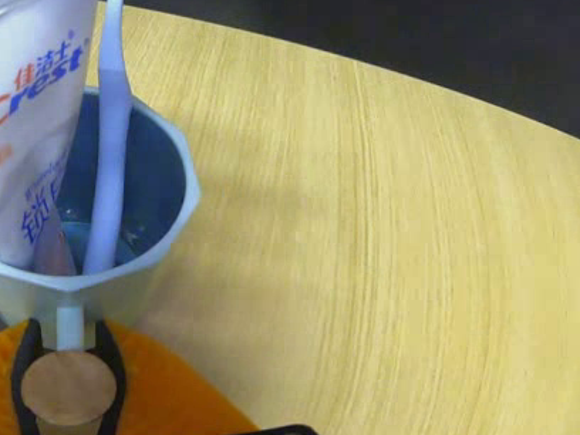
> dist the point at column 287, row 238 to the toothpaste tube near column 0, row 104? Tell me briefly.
Just about 20.5 centimeters.
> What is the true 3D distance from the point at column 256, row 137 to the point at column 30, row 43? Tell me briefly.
Close to 23.4 centimeters.
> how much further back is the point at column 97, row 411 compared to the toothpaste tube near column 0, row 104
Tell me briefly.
Just about 3.4 centimeters.
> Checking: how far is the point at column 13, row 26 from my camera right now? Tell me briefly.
The depth is 5.4 centimeters.
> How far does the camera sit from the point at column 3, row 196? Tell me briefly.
Roughly 7.5 centimeters from the viewpoint.
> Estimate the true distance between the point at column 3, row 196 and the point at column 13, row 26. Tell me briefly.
Roughly 4.0 centimeters in a straight line.
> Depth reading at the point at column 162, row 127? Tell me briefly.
The camera is 12.5 centimeters from the point at column 162, row 127.
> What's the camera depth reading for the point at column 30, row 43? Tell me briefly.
About 5.8 centimeters from the camera.
